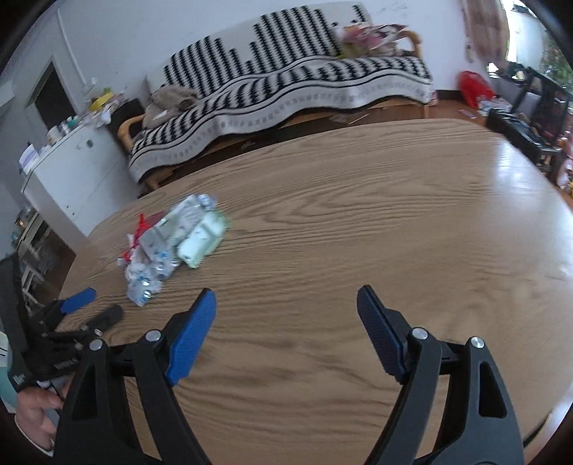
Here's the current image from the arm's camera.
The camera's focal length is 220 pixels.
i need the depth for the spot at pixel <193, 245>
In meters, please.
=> approx. 0.266 meters
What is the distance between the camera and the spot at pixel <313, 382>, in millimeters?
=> approx. 151 millimeters
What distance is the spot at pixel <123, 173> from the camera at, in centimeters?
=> approx. 134.3 centimeters
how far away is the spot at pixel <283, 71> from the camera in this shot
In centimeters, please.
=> approx. 106.0 centimeters
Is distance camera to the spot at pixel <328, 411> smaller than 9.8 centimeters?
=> nope
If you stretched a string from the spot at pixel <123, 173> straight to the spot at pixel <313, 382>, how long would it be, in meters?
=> approx. 1.891 meters
